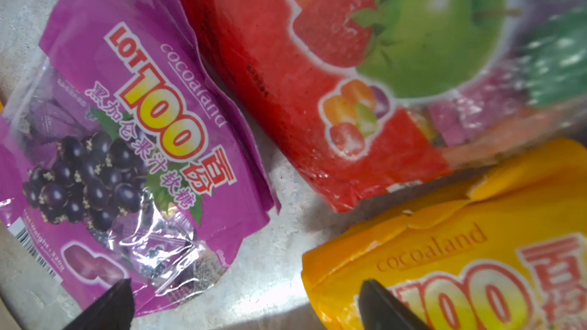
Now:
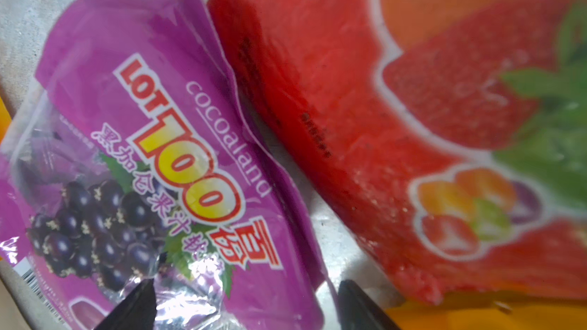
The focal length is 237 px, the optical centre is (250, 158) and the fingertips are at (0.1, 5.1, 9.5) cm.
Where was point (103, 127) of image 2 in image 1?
[95, 85]
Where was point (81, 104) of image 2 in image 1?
[77, 66]
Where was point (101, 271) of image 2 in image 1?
[91, 214]
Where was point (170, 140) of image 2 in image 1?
[148, 90]
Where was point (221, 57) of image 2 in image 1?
[186, 26]
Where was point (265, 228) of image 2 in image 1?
[223, 153]
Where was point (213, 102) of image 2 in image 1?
[181, 59]
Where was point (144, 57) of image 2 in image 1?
[128, 25]
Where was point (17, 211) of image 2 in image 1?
[14, 172]
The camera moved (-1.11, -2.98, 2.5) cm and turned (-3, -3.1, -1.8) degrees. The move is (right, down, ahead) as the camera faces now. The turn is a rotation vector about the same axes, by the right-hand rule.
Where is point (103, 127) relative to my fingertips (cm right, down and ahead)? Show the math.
In image 1: (95, 85)
Lens distortion: small, but non-square pixels can throw off triangulation
Depth ~ 8.7 cm
Right of the camera = (x - centre x) * depth / focal length = (103 - 250) * 8.7 / 237 = -5.4 cm
Down from the camera = (y - centre y) * depth / focal length = (127 - 158) * 8.7 / 237 = -1.1 cm
Offset = (right, down, depth) - fingertips = (-5.4, -1.1, 8.7) - (0.1, 5.1, 9.5) = (-5.5, -6.2, -0.8) cm
If I closed now, would that point be between the fingertips? no
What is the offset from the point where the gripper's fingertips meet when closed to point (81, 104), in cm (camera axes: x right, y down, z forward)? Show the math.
In image 1: (77, 66)
Lens distortion: small
With the camera's turn undone = (77, 66) rotated by (3, 3.1, 1.8) degrees = (95, 50)
Shift in y = 50 - 104 = -54 px
Pixels from centre = 50 - 158 = -108 px
Depth = (focal length * move down - pixels from centre * move ahead) / shift = (237 * (-2.98) - (-108) * 2.5) / (-54) = (-706.26 - (-270)) / (-54) = -436.26 / (-54) = 8.1 cm
Right of the camera = (x - centre x) * depth / focal length = (81 - 250) * 8.1 / 237 = -5.8 cm
Down from the camera = (y - centre y) * depth / focal length = (104 - 158) * 8.1 / 237 = -1.8 cm
Offset = (right, down, depth) - fingertips = (-5.8, -1.8, 8.1) - (0.1, 5.1, 9.5) = (-5.9, -6.9, -1.4) cm
If I closed now, would that point be between the fingertips? no
